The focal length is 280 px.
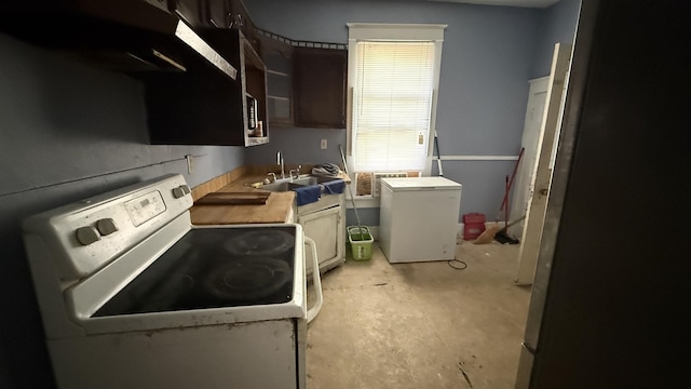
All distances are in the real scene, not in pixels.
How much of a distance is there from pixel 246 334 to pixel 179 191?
753mm

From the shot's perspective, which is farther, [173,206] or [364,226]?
[364,226]

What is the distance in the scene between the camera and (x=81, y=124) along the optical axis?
885 mm

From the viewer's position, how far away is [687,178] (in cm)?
40

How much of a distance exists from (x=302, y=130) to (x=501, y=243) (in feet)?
9.03

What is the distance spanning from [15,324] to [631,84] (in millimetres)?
1389

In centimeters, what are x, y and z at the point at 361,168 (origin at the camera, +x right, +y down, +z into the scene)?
(19, -32, 337)

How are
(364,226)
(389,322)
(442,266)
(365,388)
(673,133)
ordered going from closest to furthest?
(673,133) < (365,388) < (389,322) < (442,266) < (364,226)

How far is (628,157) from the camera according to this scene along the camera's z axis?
18.5 inches

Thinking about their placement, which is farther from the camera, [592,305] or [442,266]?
[442,266]

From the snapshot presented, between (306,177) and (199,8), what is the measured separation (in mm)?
1947

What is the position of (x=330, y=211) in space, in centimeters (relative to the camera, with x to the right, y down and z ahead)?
(-13, 15, 256)

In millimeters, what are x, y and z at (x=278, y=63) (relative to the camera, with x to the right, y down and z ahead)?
(-677, -1316, 2828)

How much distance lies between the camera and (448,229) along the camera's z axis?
9.52ft

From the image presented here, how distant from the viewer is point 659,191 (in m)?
0.43

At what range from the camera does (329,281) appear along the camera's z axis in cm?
255

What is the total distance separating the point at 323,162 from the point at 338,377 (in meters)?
2.22

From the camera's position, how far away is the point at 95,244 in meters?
0.70

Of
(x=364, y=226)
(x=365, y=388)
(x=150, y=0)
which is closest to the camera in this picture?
(x=150, y=0)

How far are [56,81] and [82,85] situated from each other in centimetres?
10

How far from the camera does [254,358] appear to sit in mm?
714

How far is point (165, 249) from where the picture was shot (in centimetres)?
104

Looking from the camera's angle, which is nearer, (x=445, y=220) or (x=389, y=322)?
(x=389, y=322)
